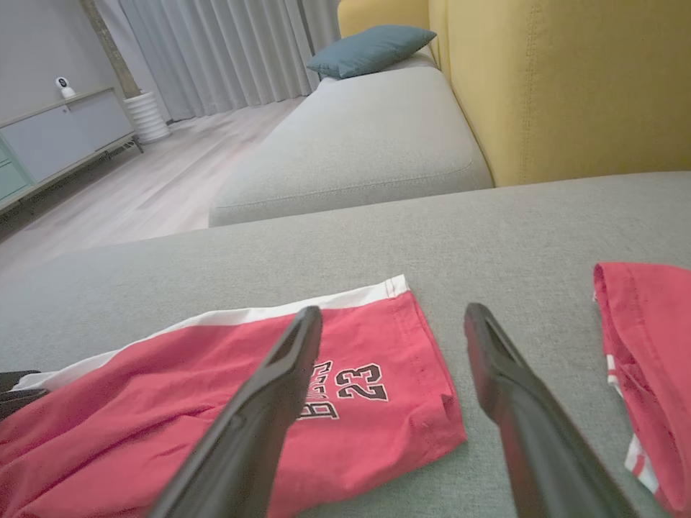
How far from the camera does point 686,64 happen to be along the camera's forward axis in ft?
1.342

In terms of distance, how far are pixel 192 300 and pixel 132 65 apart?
13.375 ft

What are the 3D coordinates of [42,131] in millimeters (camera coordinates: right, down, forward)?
(-1795, -756, 2312)

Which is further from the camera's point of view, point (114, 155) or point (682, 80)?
point (114, 155)

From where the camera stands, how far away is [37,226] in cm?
211.4

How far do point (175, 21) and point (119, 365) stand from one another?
166.88 inches

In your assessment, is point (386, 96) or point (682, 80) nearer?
point (682, 80)

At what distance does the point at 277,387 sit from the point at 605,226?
359mm

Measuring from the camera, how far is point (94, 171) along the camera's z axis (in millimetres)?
2925

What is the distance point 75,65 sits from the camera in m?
2.992

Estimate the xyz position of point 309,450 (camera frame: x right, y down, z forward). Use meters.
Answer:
(-0.020, 0.106, 0.192)

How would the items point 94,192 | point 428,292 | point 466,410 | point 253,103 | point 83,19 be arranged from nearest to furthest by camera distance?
point 466,410 → point 428,292 → point 94,192 → point 83,19 → point 253,103

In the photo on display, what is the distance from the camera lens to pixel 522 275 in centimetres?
28.1

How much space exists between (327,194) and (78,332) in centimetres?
41.8

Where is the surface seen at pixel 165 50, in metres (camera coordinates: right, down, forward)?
(-1.705, -1.996, 3.706)

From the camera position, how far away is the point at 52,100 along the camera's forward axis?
109.60 inches

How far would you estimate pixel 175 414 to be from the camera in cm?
20.8

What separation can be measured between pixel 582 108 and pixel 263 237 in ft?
1.523

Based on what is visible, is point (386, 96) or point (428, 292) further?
point (386, 96)

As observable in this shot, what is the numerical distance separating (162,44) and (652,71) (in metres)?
4.285

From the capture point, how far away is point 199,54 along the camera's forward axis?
12.068 feet

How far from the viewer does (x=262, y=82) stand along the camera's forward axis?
12.221 feet

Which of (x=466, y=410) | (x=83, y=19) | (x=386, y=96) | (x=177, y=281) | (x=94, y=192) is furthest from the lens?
(x=83, y=19)
